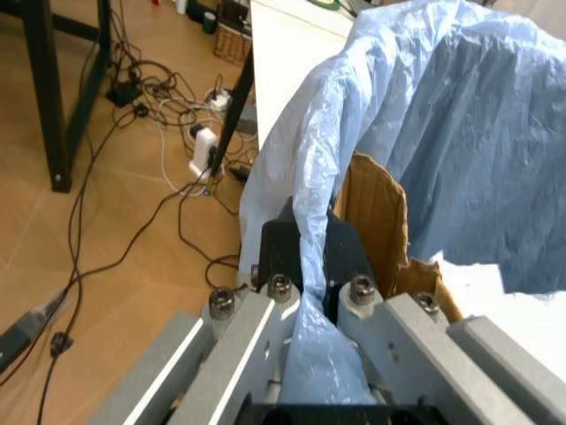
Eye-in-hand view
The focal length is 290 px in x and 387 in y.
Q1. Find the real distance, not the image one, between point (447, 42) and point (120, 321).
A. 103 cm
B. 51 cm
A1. A. 103 cm

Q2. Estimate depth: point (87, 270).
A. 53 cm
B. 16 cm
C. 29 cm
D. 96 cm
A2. D. 96 cm

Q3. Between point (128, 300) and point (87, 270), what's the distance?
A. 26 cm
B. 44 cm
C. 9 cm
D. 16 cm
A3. D. 16 cm

